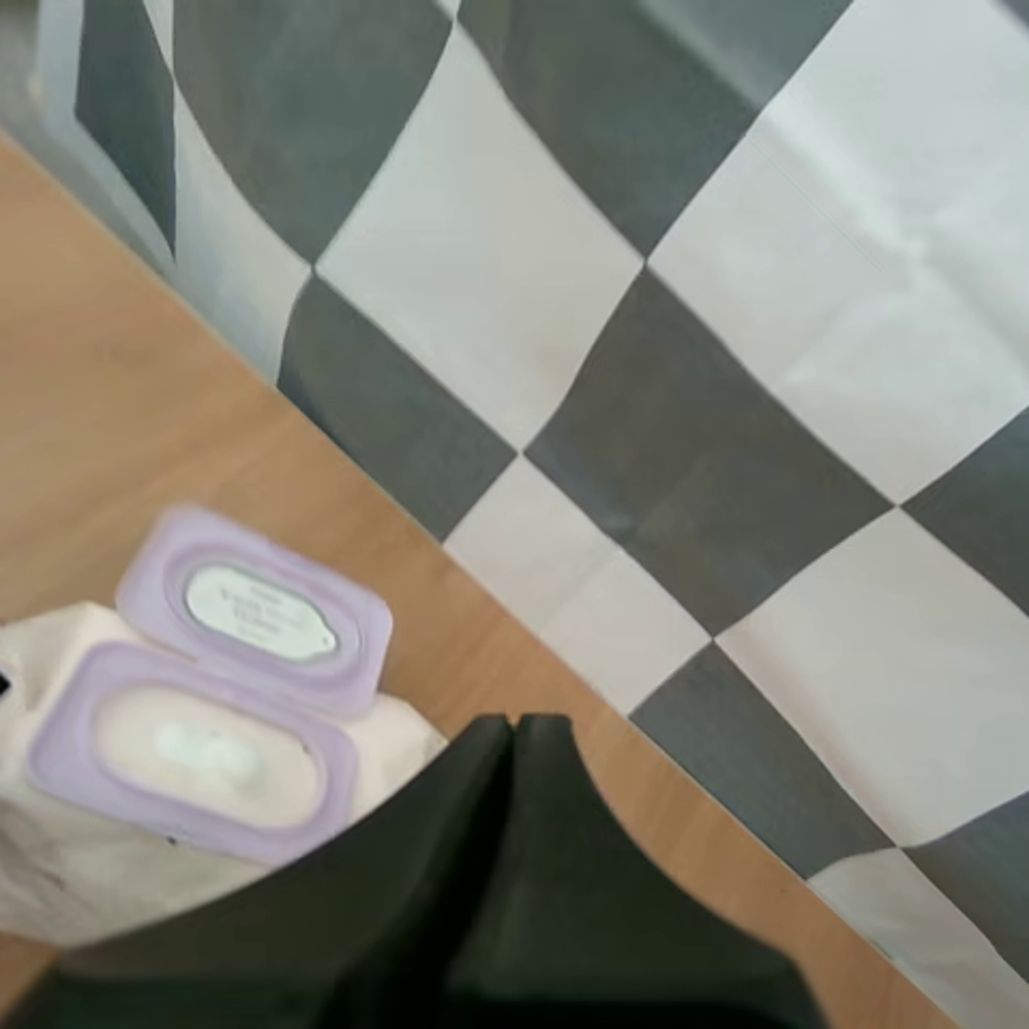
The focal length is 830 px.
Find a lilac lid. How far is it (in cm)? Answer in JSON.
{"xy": [230, 599], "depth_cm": 35.3}
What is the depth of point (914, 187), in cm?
31.0
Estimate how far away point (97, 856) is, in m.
0.281
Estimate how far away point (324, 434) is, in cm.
51.4
